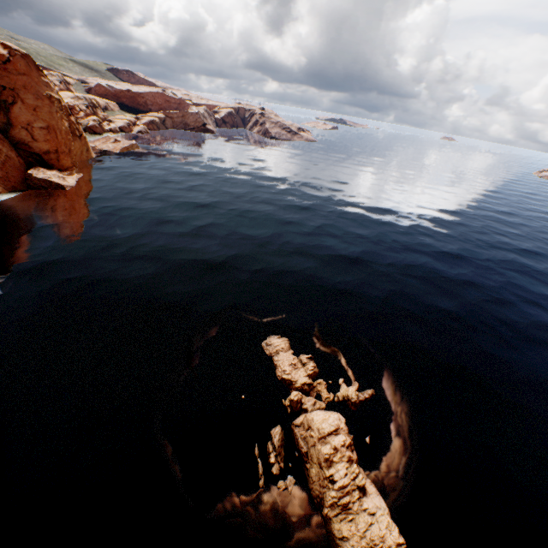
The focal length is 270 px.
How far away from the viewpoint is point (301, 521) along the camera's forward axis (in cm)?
1473

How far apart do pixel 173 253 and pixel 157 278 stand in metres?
5.52

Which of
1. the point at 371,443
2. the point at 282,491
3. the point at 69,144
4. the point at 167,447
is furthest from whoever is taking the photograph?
the point at 69,144

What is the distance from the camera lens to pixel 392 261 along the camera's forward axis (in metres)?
41.3

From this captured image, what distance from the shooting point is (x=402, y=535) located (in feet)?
48.7

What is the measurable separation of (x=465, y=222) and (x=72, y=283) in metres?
73.7

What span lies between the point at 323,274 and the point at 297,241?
9184 mm

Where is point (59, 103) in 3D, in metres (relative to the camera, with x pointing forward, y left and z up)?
(52.09, 40.78, 32.48)

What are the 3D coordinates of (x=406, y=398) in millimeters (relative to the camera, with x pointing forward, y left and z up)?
(21922, -10584, -9968)

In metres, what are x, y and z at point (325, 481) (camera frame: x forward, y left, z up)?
(15.08, -2.85, -11.43)

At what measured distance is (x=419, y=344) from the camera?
89.2 feet

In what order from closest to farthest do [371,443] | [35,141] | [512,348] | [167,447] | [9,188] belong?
1. [167,447]
2. [371,443]
3. [512,348]
4. [9,188]
5. [35,141]

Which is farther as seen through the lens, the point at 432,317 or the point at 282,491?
the point at 432,317

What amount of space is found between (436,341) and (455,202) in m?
64.1

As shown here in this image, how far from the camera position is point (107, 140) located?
7575 centimetres

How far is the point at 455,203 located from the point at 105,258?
8354cm

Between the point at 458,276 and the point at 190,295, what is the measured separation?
37.7 metres

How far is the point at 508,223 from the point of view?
6619cm

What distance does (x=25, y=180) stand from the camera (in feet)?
147

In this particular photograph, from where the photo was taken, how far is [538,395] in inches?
944

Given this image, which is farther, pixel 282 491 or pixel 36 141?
pixel 36 141

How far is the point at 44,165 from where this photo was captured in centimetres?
4997

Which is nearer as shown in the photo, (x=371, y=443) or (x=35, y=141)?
(x=371, y=443)
